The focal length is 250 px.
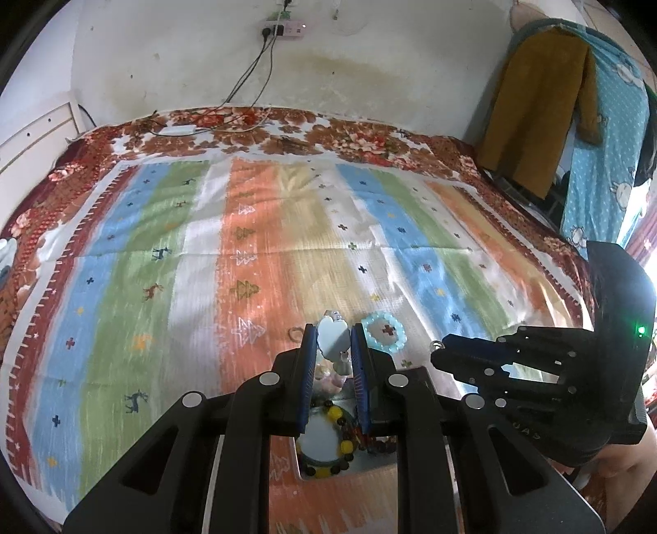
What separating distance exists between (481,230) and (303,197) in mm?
548

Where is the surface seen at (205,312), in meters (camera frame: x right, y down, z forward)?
(-0.166, 0.054, 0.296)

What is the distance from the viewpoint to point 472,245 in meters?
0.598

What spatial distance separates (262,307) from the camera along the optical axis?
12.92 inches

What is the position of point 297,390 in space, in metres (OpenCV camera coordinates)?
(-0.011, 0.038, 0.073)

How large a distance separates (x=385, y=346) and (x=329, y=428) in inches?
5.43

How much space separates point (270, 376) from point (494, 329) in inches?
17.73

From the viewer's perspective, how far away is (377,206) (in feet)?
1.953

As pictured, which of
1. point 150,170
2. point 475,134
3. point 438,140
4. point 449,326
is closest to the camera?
point 449,326

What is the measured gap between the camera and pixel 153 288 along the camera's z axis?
0.295m

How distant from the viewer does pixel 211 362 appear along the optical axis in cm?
25.0

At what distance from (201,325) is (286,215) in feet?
0.938

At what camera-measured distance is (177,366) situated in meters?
0.232

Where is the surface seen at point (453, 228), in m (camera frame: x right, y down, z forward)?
(0.331, -0.118, 0.633)

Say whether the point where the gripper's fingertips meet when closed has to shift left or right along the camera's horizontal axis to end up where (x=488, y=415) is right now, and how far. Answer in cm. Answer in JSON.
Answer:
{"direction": "right", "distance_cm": 4.5}

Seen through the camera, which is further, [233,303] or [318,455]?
[233,303]

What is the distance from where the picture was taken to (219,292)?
0.325 meters

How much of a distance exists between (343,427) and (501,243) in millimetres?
720

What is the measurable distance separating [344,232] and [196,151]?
0.555 m

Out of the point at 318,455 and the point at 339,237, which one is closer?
the point at 318,455

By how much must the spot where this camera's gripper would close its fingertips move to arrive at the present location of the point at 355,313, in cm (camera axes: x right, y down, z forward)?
(3.2, 2.6, 22.7)

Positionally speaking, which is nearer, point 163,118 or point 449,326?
point 449,326

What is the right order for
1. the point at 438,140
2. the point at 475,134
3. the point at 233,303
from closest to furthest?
the point at 233,303 < the point at 438,140 < the point at 475,134

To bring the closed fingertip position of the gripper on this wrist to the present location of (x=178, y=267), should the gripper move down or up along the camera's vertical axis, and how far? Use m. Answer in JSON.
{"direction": "up", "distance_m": 0.041}

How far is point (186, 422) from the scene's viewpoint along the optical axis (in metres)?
0.051

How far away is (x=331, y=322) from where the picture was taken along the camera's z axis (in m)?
0.120

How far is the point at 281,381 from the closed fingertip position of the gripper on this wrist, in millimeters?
58
